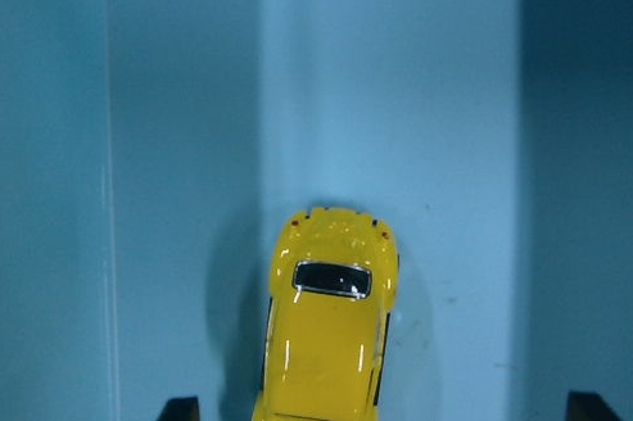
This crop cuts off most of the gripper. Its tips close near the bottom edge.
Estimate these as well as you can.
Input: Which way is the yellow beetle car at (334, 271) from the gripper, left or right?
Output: Left.
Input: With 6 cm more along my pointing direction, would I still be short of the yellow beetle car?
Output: No.
